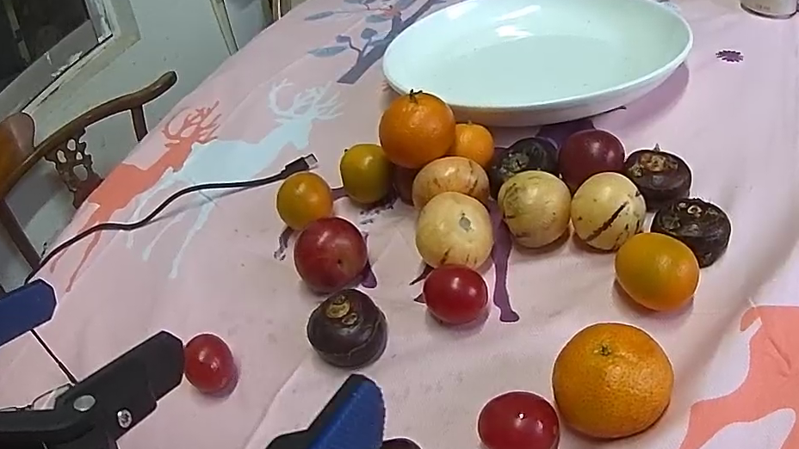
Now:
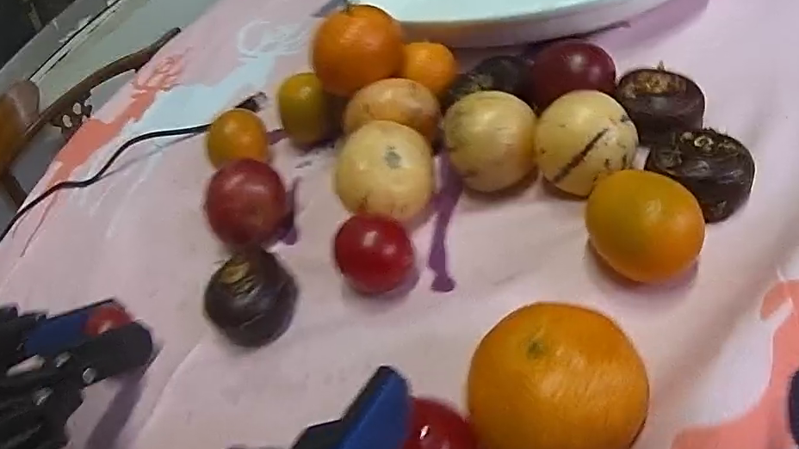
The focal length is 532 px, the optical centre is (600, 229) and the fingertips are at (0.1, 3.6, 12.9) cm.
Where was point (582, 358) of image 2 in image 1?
[634, 356]
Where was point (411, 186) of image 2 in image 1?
[479, 243]
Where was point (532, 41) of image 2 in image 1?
[550, 123]
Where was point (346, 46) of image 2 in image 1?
[414, 130]
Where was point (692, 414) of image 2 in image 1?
[700, 393]
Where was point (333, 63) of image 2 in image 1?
[402, 142]
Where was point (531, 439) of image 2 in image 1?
[604, 411]
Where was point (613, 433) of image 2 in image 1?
[654, 405]
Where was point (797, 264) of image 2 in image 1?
[763, 295]
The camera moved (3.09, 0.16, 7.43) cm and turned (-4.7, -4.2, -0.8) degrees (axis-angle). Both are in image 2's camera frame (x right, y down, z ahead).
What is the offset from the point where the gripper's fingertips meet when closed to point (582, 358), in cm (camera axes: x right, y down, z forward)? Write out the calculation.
Match in image 1: (634, 356)
Lens distortion: small
Corrected for the turn = (634, 356) rotated by (4.7, 4.2, 0.8) degrees = (671, 312)
Shift in x = 671 - 582 = 89 px
Pixels from centre = 671 - 600 = 71 px
Depth = (focal length * move right - pixels from centre * move ahead) / shift = (532 * 3.09 - 71 * 7.43) / 89 = (1643.88 - 527.53) / 89 = 1116.35 / 89 = 12.5 cm
Right of the camera = (x - centre x) * depth / focal length = (582 - 600) * 12.5 / 532 = -0.4 cm
Down from the camera = (y - centre y) * depth / focal length = (358 - 229) * 12.5 / 532 = 3.0 cm
From the fingertips = (right, down, depth) - fingertips = (-0.4, 3.0, 12.5) - (0.1, 3.6, 12.9) = (-0.5, -0.6, -0.4) cm
Between the fingers? yes
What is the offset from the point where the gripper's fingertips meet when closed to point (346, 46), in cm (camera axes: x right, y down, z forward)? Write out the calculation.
Match in image 1: (414, 130)
Lens distortion: too large to triangulate
Depth ~ 20.7 cm
Right of the camera ~ -11.3 cm
Down from the camera ~ -8.1 cm
From the fingertips = (right, down, depth) - fingertips = (-11.3, -8.1, 20.7) - (0.1, 3.6, 12.9) = (-11.4, -11.7, 7.8) cm
Between the fingers? no
